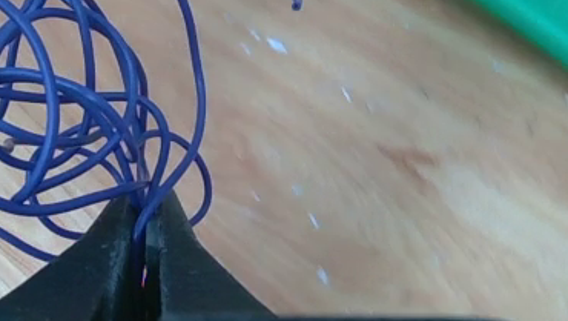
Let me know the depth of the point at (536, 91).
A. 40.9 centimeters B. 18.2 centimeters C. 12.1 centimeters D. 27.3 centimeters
D

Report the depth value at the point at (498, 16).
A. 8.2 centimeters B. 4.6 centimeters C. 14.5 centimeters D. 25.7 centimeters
D

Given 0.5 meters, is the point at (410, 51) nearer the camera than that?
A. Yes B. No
A

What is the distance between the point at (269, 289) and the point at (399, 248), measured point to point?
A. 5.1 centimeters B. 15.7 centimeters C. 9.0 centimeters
A

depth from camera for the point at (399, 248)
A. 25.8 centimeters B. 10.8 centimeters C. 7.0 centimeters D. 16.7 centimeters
A

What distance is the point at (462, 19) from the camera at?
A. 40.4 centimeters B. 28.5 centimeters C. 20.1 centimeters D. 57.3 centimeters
B

